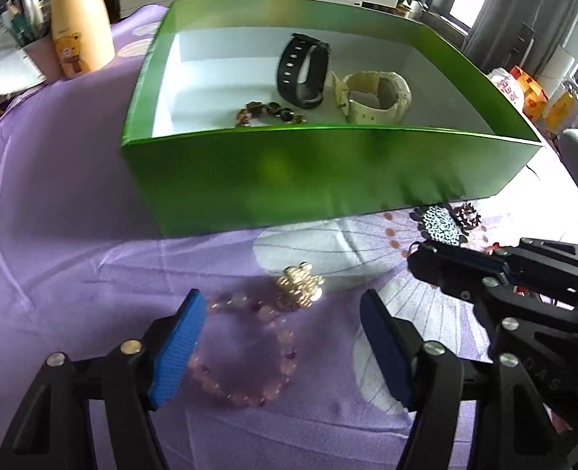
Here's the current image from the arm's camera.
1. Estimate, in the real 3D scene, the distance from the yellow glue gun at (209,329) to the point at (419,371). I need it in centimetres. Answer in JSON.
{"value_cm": null}
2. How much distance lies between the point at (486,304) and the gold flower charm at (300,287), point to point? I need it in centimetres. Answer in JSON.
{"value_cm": 9}
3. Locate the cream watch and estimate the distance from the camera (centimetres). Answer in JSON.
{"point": [377, 97], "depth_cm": 23}
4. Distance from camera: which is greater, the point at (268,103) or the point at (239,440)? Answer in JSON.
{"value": "point at (268,103)"}
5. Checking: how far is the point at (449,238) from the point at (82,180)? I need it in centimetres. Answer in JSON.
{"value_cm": 26}
